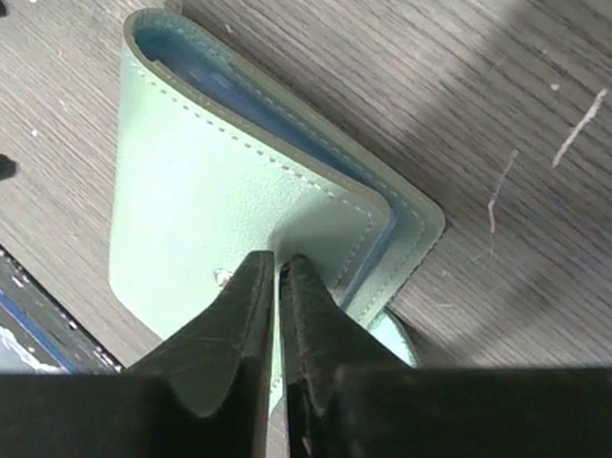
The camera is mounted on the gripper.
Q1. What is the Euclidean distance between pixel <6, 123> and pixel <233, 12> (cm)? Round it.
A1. 14

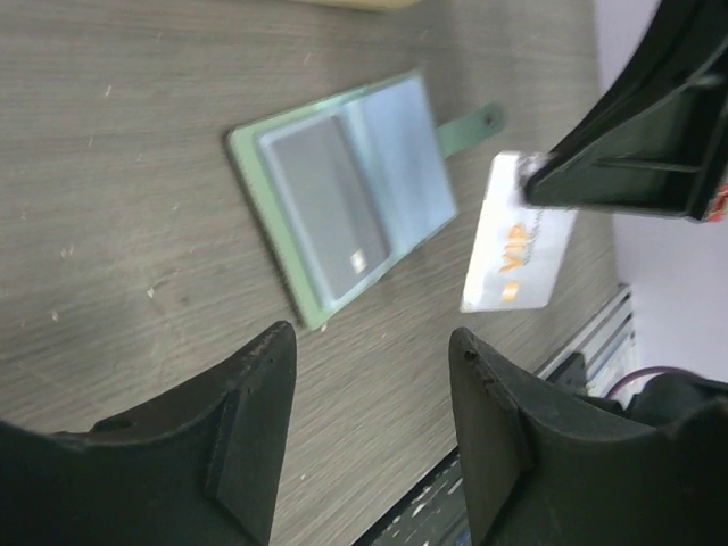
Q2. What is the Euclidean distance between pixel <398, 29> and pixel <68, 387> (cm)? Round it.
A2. 27

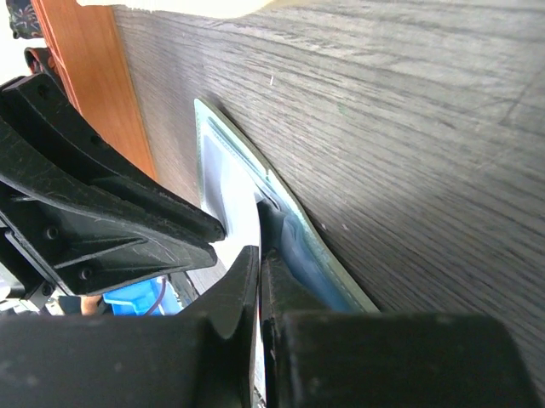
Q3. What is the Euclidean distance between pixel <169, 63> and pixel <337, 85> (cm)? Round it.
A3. 15

